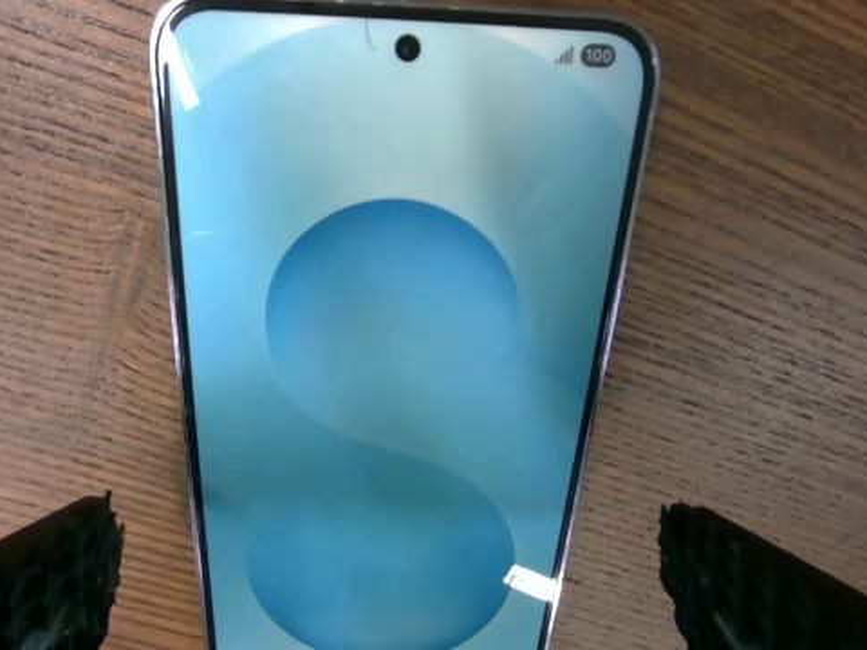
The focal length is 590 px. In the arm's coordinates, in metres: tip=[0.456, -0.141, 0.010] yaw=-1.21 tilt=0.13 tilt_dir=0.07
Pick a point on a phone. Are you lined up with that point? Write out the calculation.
Phone: at (403, 143)
Where the gripper would land: (394, 486)
Offset right in the image ≈ 0.001 m
Offset up in the image ≈ 0.060 m
Image right, in the arm's axes = (cos(yaw), sin(yaw)) = (cos(-1.21), sin(-1.21)) = (0.353, -0.936)
Image up, in the arm's axes = (-sin(yaw), cos(yaw)) = (0.936, 0.353)
Move = offset right · image right + offset up · image up = 0.001 · (0.353, -0.936) + 0.060 · (0.936, 0.353) = (0.057, 0.020) m
Target = tip + move = (0.456, -0.141) + (0.057, 0.020) = (0.513, -0.121) m
Length of the move = √(0.057² + 0.020²) = 0.060 m
Lined up (within 0.02 m)? 0.060 ≥ 0.02, so no
